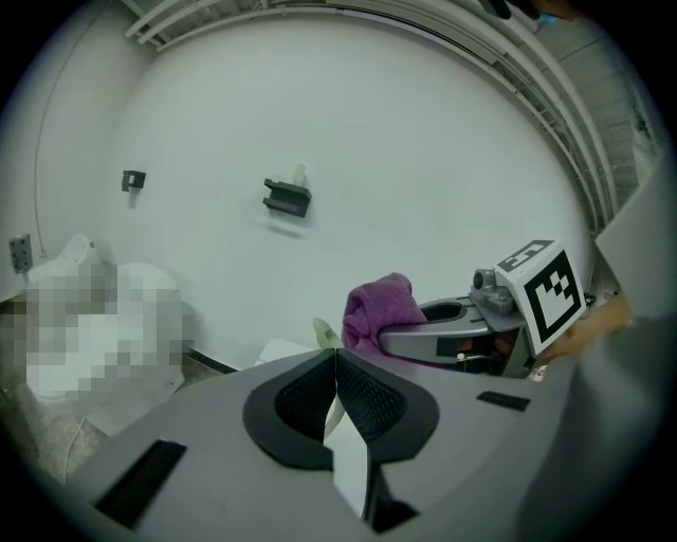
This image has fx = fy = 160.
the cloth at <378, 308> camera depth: 16 centimetres.
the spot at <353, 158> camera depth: 52 centimetres.
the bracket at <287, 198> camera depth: 52 centimetres.
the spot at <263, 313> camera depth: 67 centimetres.
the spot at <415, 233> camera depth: 59 centimetres.
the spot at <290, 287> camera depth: 64 centimetres.
